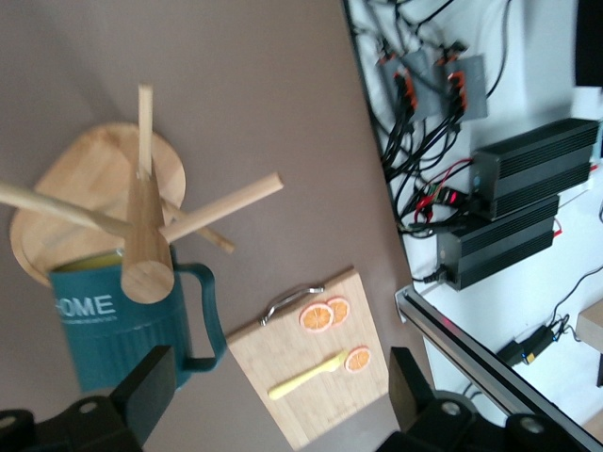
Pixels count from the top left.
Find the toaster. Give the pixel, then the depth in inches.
I can't tell, because I don't see any toaster.
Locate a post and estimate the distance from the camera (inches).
(146, 235), 7.5 inches
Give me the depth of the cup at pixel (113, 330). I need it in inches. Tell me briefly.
Roughly 8.2 inches.
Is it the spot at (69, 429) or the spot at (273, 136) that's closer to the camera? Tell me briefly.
The spot at (69, 429), I think.
